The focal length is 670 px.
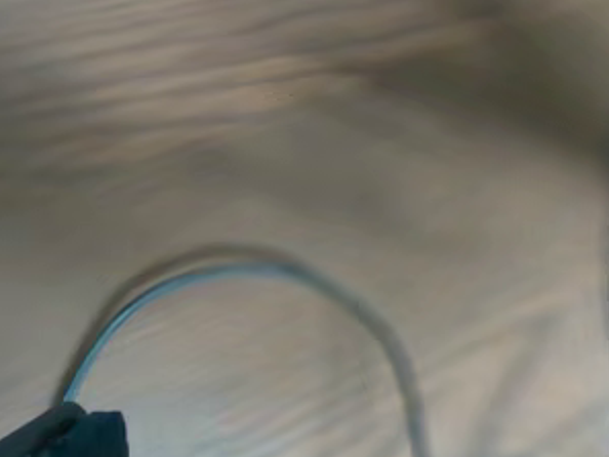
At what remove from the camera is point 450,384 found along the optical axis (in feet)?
1.21

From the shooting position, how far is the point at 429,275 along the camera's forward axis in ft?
1.26

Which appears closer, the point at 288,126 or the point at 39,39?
the point at 39,39

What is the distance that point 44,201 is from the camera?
0.32 metres

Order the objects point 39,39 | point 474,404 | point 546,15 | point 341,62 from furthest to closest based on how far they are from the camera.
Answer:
point 546,15 > point 341,62 > point 474,404 > point 39,39

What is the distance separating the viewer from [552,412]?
38.5cm

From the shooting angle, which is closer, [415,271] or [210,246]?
[210,246]

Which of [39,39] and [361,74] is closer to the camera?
[39,39]

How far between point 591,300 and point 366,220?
16.3 cm

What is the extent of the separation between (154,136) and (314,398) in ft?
0.52

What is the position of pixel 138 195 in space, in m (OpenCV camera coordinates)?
(-0.082, -0.017, 0.339)

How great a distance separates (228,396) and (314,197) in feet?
0.38

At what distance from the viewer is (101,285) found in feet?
1.05

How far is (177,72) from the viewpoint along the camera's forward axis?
364 mm

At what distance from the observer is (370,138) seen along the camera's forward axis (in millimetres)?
395

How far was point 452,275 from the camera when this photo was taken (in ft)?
1.27

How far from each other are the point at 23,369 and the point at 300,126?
0.611 feet

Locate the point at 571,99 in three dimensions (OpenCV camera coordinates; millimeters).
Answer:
(194, -94, 463)

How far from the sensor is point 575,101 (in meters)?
0.46

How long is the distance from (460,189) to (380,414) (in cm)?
14.5

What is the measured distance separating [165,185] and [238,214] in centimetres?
4.0

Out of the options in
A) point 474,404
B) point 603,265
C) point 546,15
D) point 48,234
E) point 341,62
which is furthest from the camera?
point 546,15

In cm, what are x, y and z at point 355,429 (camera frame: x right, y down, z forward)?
(2.7, 10.2, 34.4)
